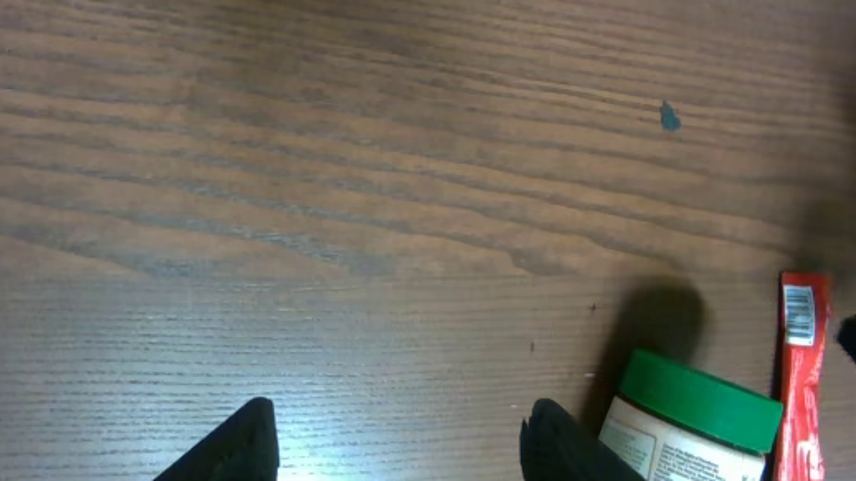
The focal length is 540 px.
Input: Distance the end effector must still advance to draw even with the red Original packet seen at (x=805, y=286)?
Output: The along-axis distance from the fingertips to the red Original packet seen at (x=805, y=286) works out to 19.3 centimetres.
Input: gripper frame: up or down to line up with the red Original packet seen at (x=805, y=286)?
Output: For pointing at the red Original packet seen at (x=805, y=286), the required vertical shift in the gripper's frame is down.
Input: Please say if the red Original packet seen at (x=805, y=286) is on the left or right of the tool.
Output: In the photo, the red Original packet seen at (x=805, y=286) is found to the right of the gripper.
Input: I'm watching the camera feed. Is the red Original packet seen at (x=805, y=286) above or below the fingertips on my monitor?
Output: In the photo, the red Original packet seen at (x=805, y=286) is above the fingertips.
